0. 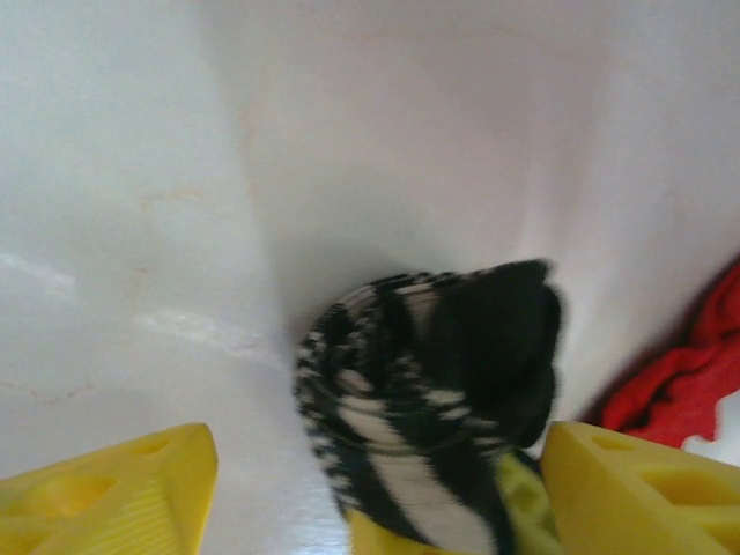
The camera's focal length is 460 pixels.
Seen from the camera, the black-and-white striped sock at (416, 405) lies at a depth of 9.3 cm.
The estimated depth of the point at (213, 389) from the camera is 13.2 cm.
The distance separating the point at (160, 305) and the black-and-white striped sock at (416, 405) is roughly 7.0 cm.
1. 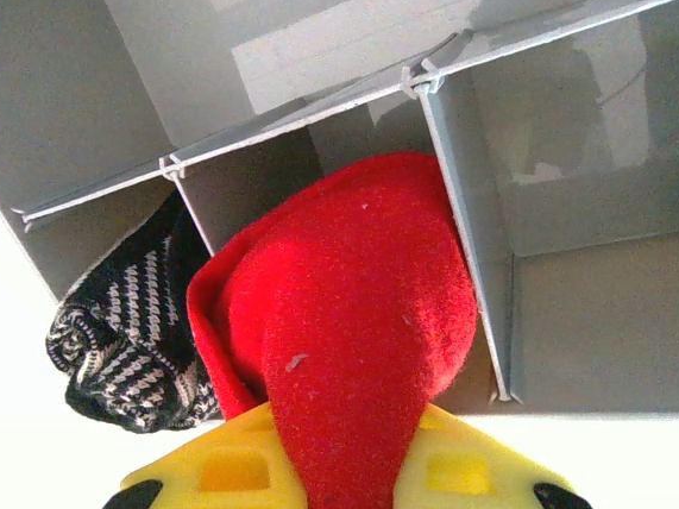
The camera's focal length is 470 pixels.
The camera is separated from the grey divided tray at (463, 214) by 9.5 cm.
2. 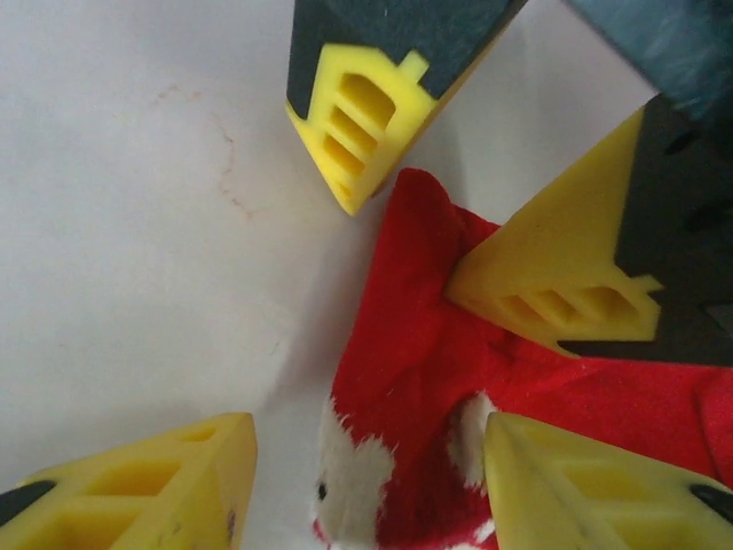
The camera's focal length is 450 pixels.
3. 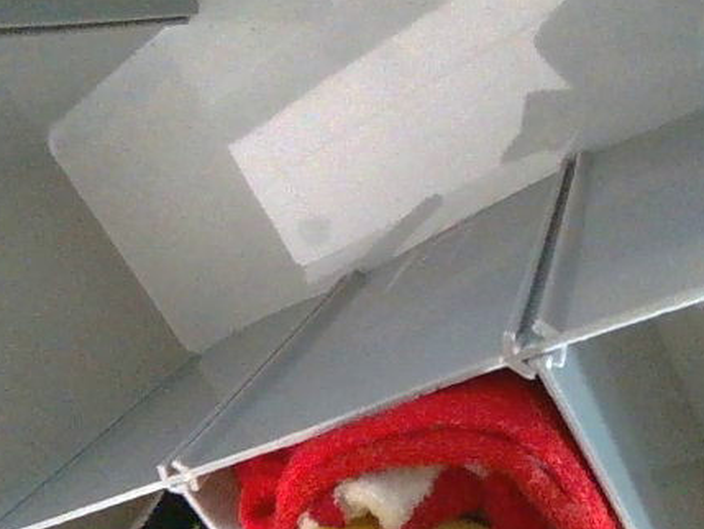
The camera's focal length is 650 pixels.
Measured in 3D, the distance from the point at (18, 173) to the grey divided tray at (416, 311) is 12.5 cm.
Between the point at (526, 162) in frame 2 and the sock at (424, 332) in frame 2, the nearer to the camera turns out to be the sock at (424, 332) in frame 2.
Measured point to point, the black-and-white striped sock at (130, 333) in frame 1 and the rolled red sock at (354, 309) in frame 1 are 7.8 cm apart.
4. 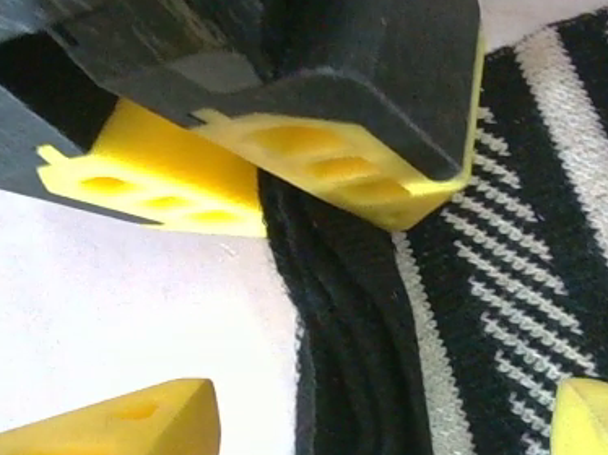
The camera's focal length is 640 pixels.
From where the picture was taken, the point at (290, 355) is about 14.9 cm away.
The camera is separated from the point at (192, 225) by 13.3 cm.
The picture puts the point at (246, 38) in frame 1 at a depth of 16.9 cm.
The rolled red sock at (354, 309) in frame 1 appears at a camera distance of 7.3 cm.
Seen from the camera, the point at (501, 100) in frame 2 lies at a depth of 15.6 cm.
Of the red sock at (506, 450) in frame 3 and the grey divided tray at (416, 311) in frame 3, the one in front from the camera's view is the red sock.
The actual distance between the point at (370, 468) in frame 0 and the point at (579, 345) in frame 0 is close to 12.3 cm.
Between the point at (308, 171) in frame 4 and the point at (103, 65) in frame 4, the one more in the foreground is the point at (103, 65) in frame 4.
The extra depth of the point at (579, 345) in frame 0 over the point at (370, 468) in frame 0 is 8.5 cm.
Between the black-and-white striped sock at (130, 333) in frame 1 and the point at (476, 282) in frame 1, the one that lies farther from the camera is the black-and-white striped sock at (130, 333) in frame 1.
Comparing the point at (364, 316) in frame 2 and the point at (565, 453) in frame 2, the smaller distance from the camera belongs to the point at (565, 453) in frame 2.
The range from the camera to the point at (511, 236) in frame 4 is 13.5 cm.
